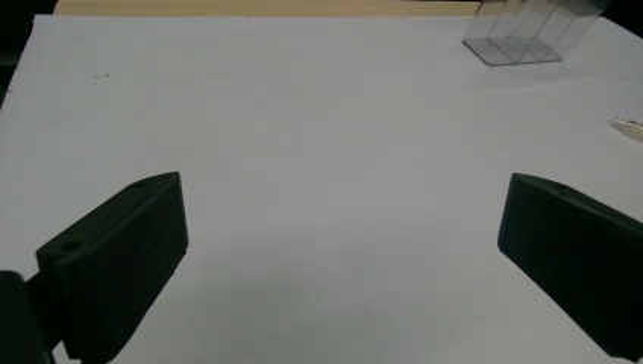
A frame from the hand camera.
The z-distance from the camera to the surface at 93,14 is 32.4 cm.
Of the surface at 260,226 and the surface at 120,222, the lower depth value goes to the surface at 120,222.
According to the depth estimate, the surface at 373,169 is 24.9 cm from the camera.
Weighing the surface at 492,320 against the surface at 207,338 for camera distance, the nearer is the surface at 207,338.
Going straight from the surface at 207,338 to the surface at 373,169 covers 15.6 cm.
